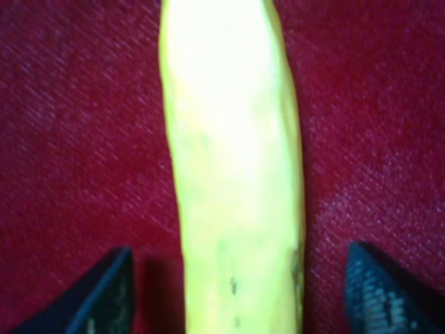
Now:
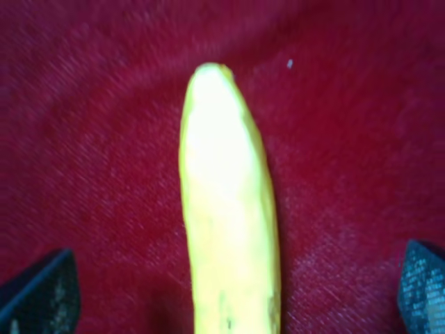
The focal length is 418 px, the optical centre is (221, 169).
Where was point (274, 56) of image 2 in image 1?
out of view
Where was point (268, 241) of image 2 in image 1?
[290, 170]
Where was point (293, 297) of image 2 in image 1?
[317, 249]
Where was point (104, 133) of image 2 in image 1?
[60, 27]
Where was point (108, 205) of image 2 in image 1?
[69, 128]
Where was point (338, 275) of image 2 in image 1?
[378, 221]
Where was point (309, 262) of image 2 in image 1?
[339, 204]
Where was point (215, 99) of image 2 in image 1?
out of view
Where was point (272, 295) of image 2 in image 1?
[295, 246]
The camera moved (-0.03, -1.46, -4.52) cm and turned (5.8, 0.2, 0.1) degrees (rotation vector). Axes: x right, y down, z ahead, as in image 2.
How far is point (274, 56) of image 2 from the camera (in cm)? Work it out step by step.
Match in image 1: out of view, so can't triangulate
Depth by eye ~ 16.8 cm
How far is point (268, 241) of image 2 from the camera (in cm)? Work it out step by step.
Match in image 1: (290, 170)
Lens distortion: small
With the camera's turn undone = (290, 170) rotated by (-5.8, -0.2, -0.1) degrees = (289, 212)
Disparity in y = 212 - 241 = -29 px
Pixels from centre = 212 - 169 = 43 px
Depth = (focal length * move down - pixels from centre * move ahead) / disparity = (418 * (-1.46) - 43 * (-4.52)) / (-29) = (-610.28 - (-194.36)) / (-29) = -415.92 / (-29) = 14.3 cm
